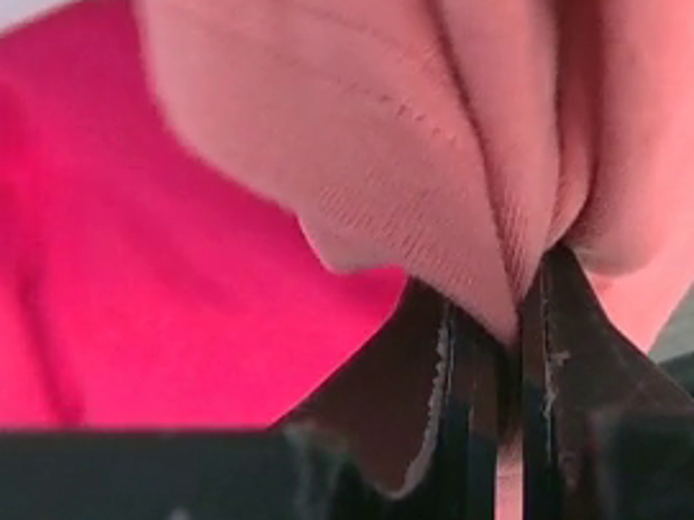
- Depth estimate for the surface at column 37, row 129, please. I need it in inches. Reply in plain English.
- The surface at column 37, row 129 lies at roughly 10.6 inches from the camera.
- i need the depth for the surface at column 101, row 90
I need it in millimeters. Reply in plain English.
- The camera is separated from the surface at column 101, row 90 by 260 millimeters.
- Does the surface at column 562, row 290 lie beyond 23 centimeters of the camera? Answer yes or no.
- no
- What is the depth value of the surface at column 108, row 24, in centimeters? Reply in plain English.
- The surface at column 108, row 24 appears at a camera distance of 25.5 centimeters.
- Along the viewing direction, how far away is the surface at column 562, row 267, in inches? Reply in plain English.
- The camera sees the surface at column 562, row 267 at a depth of 4.8 inches.
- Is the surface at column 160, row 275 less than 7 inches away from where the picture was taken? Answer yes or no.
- no
